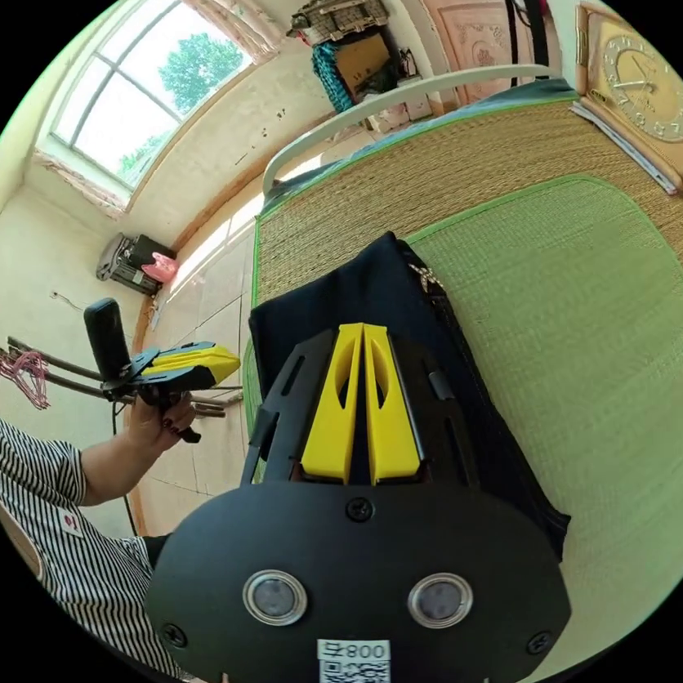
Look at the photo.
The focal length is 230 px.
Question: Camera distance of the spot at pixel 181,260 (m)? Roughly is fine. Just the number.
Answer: 2.50

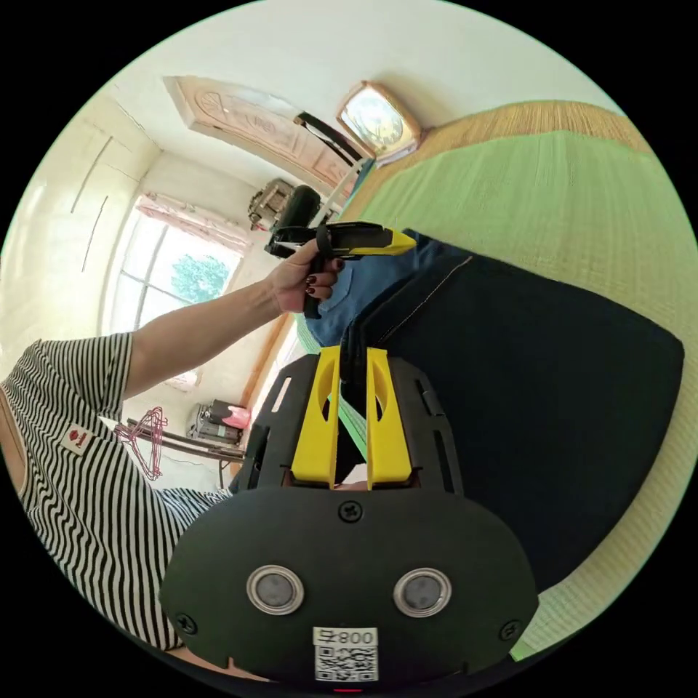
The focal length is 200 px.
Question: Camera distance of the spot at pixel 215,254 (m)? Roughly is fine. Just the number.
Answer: 2.39

